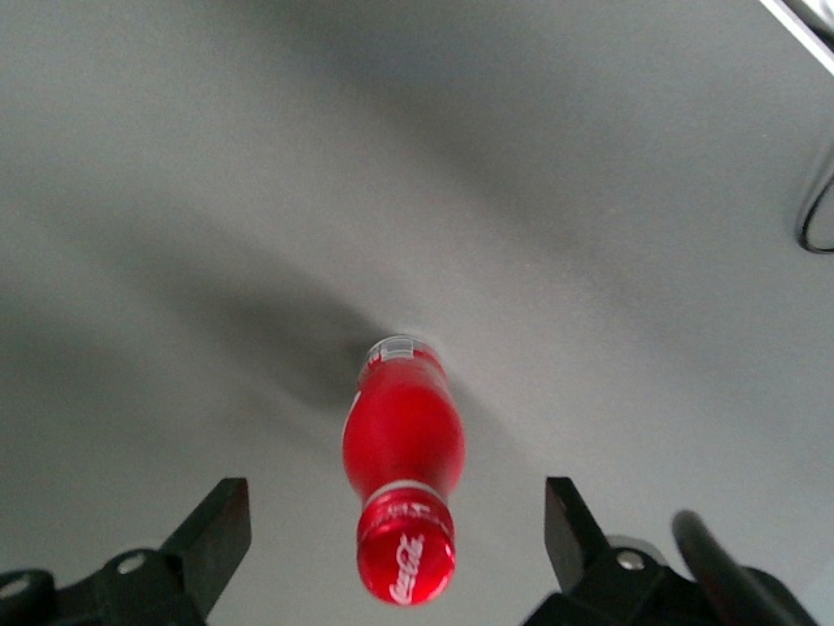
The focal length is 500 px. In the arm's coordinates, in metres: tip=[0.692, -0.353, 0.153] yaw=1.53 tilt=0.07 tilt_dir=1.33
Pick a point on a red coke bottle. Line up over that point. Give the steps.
Red coke bottle: at (404, 449)
Spot straight below the gripper: (391, 486)
Error right in the picture ≈ 0.005 m
Error up in the picture ≈ 0.005 m
Picture right, in the arm's axes = (cos(yaw), sin(yaw)) = (cos(1.53), sin(1.53)) = (0.041, 0.999)
Picture up, in the arm's axes = (-sin(yaw), cos(yaw)) = (-0.999, 0.041)
Move = error right × picture right + error up × picture up = 0.005 × (0.041, 0.999) + 0.005 × (-0.999, 0.041) = (-0.005, 0.005) m
Goal = tip + move = (0.692, -0.353) + (-0.005, 0.005) = (0.687, -0.348) m
Distance to move = √((-0.005)² + 0.005²) = 0.007 m
Lined up to begin with (within 0.02 m)? 0.007 < 0.02, so yes
